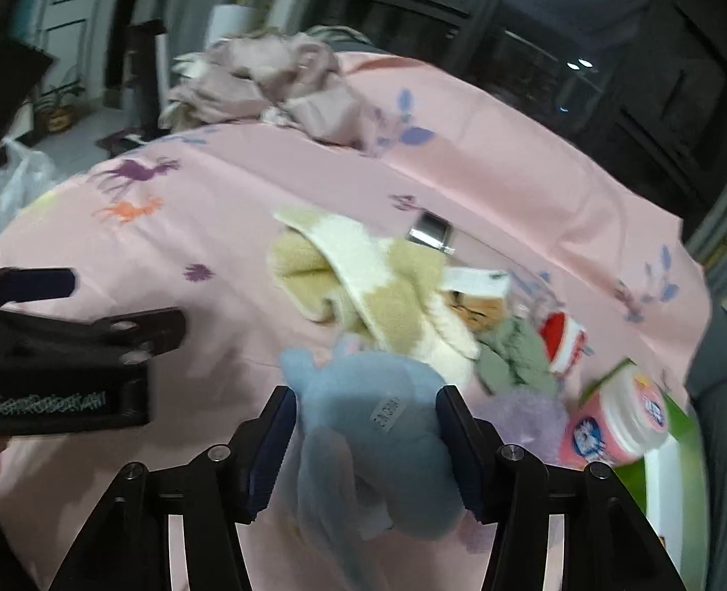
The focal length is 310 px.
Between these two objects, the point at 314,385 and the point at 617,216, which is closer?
the point at 314,385

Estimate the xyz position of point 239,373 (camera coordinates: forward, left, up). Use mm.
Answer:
(187, 80, -50)

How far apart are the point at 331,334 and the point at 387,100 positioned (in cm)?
47.4

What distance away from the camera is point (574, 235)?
0.48 meters

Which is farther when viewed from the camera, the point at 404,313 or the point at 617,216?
the point at 617,216

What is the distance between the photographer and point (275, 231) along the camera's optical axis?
11.61 inches

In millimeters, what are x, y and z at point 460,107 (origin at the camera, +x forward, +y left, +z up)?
(477, -173, 341)

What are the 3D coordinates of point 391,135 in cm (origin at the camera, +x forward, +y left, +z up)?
(52.9, -5.0, 29.7)

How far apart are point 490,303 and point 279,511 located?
0.20m

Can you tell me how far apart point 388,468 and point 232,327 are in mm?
159

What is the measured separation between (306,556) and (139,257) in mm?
254

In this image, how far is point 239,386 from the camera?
0.595 feet

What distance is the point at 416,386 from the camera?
117 mm

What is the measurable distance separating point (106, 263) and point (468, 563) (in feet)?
1.15

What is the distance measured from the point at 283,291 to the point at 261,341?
52mm

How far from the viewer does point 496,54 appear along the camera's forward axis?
84.4 cm

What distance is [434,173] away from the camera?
530mm

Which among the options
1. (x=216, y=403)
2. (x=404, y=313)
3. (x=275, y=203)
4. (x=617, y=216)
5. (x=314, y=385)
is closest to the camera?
(x=314, y=385)

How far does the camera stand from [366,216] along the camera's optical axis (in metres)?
0.36

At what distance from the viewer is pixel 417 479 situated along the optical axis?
0.09 metres

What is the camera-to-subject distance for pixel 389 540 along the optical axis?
14.0cm

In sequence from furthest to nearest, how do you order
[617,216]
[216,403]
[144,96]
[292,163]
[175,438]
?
[144,96]
[617,216]
[292,163]
[216,403]
[175,438]

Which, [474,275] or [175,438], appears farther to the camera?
[474,275]
